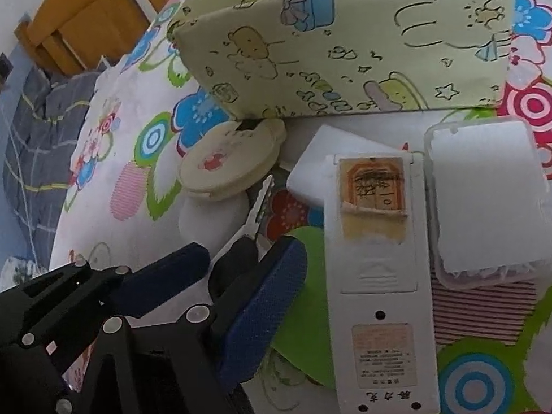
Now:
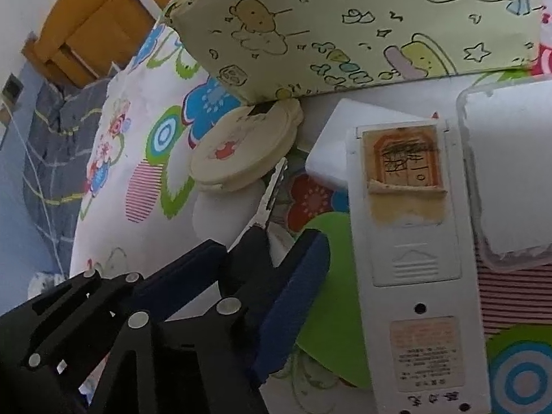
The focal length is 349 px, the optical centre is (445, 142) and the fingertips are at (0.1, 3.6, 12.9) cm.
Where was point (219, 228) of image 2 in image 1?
[204, 233]
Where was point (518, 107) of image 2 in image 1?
[478, 145]
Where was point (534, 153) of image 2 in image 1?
[489, 187]
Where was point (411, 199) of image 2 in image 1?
[378, 220]
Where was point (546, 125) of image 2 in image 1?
[501, 163]
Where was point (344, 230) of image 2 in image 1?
[318, 243]
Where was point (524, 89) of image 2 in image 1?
[486, 129]
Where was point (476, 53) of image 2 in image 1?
[446, 92]
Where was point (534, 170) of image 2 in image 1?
[487, 202]
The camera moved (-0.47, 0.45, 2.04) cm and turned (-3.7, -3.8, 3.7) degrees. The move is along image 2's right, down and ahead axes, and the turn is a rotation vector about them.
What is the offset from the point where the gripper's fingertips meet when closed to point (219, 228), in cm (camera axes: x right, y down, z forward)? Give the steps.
Same point in image 1: (204, 233)
Lens distortion: too large to triangulate
Estimated depth ≈ 16.2 cm
Right of the camera ≈ -12.7 cm
Down from the camera ≈ 4.9 cm
Offset = (right, down, depth) - fingertips = (-12.7, 4.9, 16.2) - (0.1, 3.6, 12.9) = (-12.8, 1.3, 3.3) cm
Between the fingers? no
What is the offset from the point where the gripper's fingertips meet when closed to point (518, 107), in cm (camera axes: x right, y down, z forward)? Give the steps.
Same point in image 1: (478, 145)
Lens distortion: too large to triangulate
Estimated depth ≈ 15.6 cm
Right of the camera = (x - centre x) × depth / focal length = (518 - 445) × 15.6 / 349 = 3.3 cm
Down from the camera = (y - centre y) × depth / focal length = (107 - 142) × 15.6 / 349 = -1.6 cm
Offset = (right, down, depth) - fingertips = (3.3, -1.6, 15.6) - (0.1, 3.6, 12.9) = (3.2, -5.2, 2.7) cm
Between the fingers? no
